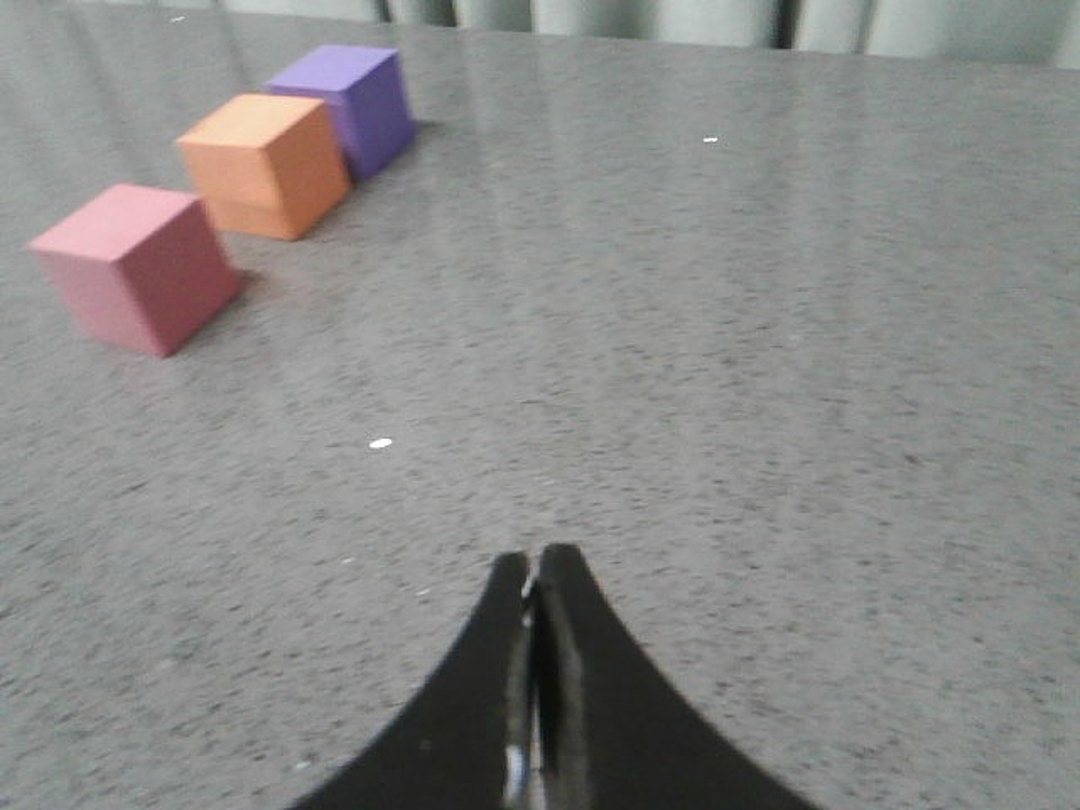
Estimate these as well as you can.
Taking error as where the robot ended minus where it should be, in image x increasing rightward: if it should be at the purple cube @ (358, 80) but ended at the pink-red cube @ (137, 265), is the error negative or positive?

Negative.

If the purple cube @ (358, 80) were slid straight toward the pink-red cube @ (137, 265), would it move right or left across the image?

Left.

